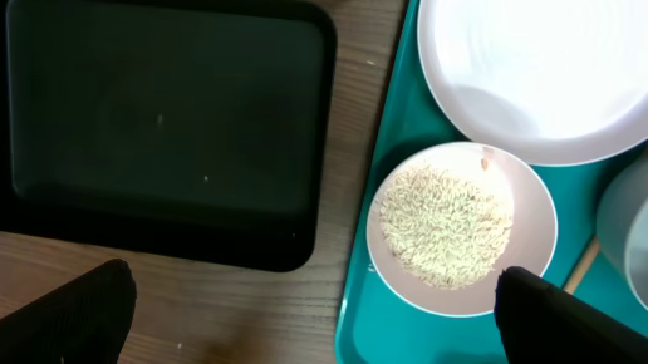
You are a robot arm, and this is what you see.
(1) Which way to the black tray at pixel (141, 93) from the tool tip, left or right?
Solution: Left
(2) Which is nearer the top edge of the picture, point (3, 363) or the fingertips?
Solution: The fingertips
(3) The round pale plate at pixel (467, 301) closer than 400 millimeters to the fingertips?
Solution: Yes
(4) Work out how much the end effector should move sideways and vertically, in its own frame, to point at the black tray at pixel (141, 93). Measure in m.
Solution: Left 0.13 meters, then down 0.03 meters
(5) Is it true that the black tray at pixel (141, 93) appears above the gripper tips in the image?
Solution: Yes
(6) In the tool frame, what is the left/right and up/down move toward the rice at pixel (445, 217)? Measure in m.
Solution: Right 0.09 meters, then down 0.11 meters
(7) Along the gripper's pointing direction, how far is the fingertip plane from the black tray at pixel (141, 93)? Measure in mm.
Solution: 226 millimeters
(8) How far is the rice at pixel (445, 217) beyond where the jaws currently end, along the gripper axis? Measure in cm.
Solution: 17 centimeters
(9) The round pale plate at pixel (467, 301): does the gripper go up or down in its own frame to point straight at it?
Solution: Down
